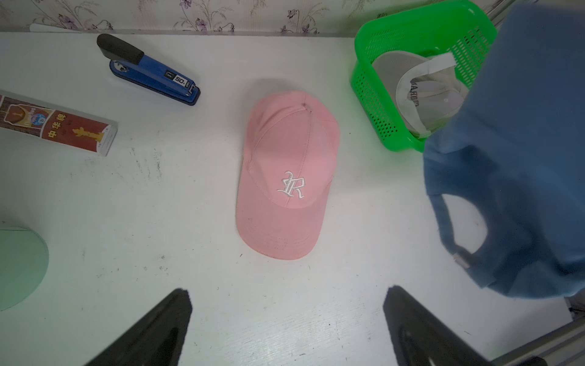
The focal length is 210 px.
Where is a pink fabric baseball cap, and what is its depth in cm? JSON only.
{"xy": [291, 144], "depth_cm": 29.4}
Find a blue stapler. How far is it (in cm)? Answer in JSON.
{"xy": [132, 66], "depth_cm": 34.0}
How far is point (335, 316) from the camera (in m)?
0.359
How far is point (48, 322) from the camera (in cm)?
28.1
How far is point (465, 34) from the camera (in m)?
0.502
